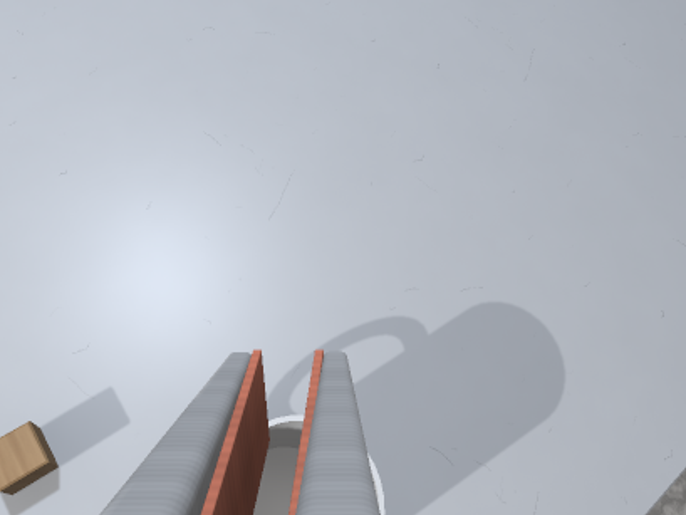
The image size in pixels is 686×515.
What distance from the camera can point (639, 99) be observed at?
639 mm

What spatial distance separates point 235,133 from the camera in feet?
1.758

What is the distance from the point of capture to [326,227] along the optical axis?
0.513m

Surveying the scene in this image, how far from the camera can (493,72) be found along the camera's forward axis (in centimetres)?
61.8

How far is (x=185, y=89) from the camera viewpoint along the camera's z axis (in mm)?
546

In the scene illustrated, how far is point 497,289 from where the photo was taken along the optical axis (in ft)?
1.693

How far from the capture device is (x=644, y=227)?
0.569 metres

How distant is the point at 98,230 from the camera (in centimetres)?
48.0

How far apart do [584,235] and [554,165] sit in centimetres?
7.6

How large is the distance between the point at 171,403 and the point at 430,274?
0.718 feet

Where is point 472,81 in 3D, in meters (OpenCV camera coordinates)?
(0.131, -0.178, 0.608)

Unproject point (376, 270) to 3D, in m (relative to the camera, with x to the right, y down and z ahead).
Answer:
(0.028, 0.010, 0.505)
